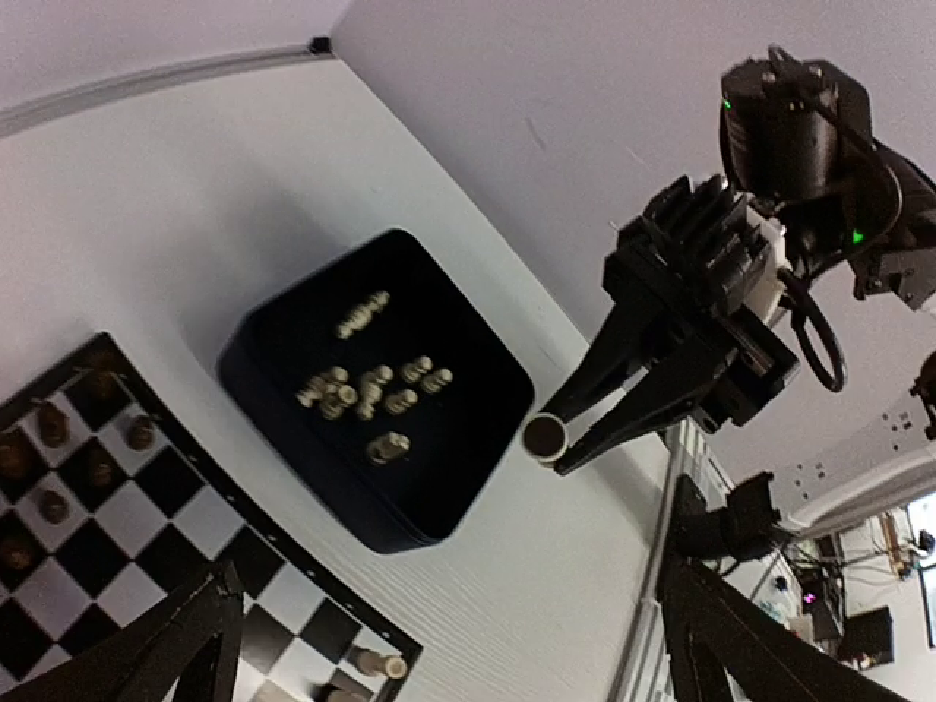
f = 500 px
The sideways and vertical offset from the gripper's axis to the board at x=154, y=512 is 16.1 centimeters to the left and 9.0 centimeters down.
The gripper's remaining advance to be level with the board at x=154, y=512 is 10.1 centimeters.
